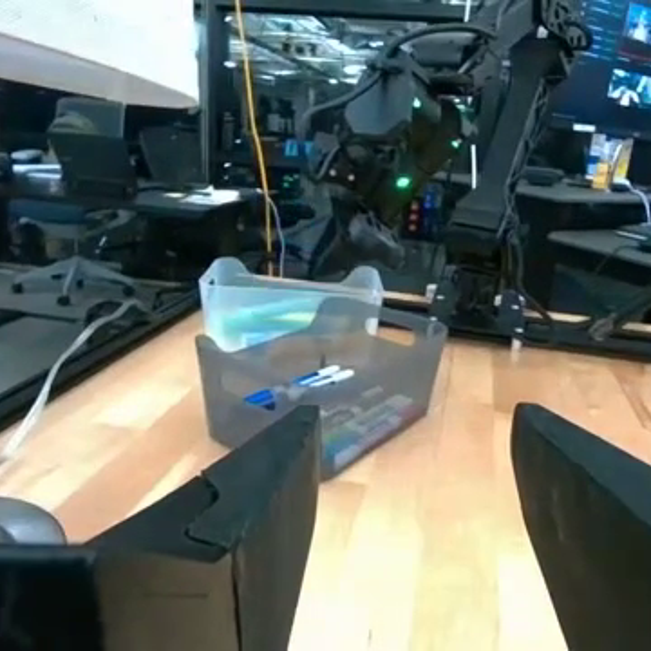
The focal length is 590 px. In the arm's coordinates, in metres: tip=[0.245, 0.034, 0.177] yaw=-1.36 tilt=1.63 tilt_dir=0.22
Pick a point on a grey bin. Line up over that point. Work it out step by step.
Grey bin: at (373, 404)
Spot straight below the gripper: below the image
Gap right in the image ≈ 0.012 m
Gap up in the image ≈ 0.320 m
Image right, in the arm's axes = (cos(yaw), sin(yaw)) = (cos(-1.36), sin(-1.36)) = (0.209, -0.978)
Image up, in the arm's axes = (-sin(yaw), cos(yaw)) = (0.978, 0.209)
Move = gap right × image right + gap up × image up = 0.012 × (0.209, -0.978) + 0.320 × (0.978, 0.209) = (0.315, 0.055) m
Target = tip + move = (0.245, 0.034) + (0.315, 0.055) = (0.560, 0.089) m
Length of the move = √(0.315² + 0.055²) = 0.320 m
Lined up to begin with (within 0.02 m)? 0.320 ≥ 0.02, so no
